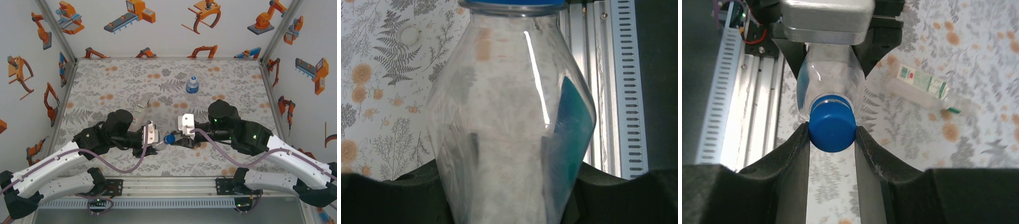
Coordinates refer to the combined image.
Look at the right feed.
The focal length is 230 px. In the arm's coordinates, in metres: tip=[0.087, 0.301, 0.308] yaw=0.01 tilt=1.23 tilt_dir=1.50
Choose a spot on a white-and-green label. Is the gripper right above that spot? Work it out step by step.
White-and-green label: pixel (921, 86)
Where the gripper would land: (833, 130)
Offset right in the picture ≈ 0.231 m
Offset up in the picture ≈ 0.156 m
Picture right, in the arm's axes = (cos(yaw), sin(yaw)) = (cos(0.01), sin(0.01)) = (1.000, 0.010)
Picture up, in the arm's axes = (-sin(yaw), cos(yaw)) = (-0.010, 1.000)
Move = offset right × picture right + offset up × picture up = 0.231 × (1.000, 0.010) + 0.156 × (-0.010, 1.000) = (0.229, 0.158) m
New position = tip + move = (0.087, 0.301) + (0.229, 0.158) = (0.316, 0.459) m
Distance to move = √(0.229² + 0.158²) = 0.278 m
Lined up (within 0.02 m)? 0.278 ≥ 0.02, so no
